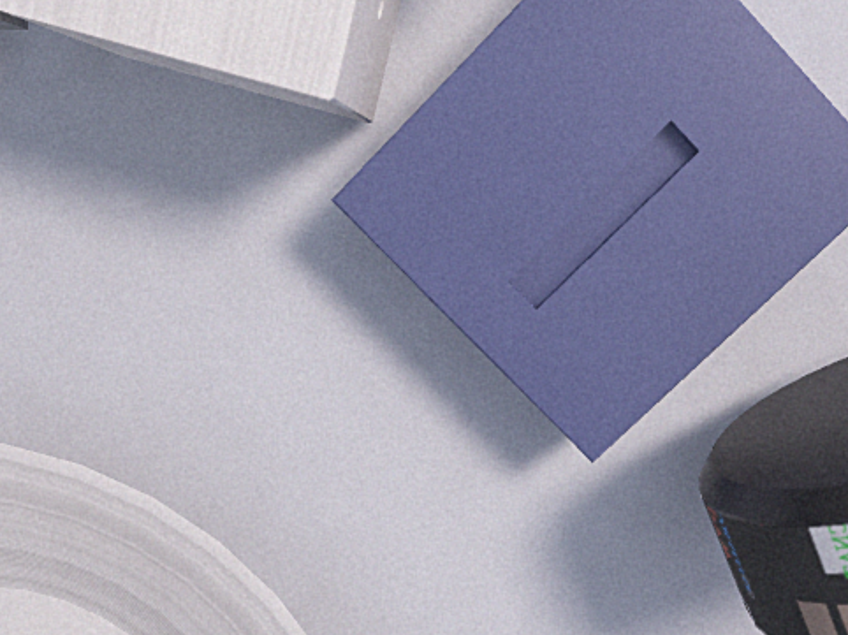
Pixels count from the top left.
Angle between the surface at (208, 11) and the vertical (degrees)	90
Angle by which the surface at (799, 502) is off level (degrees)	64
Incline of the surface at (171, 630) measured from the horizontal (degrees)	23
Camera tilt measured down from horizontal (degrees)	83
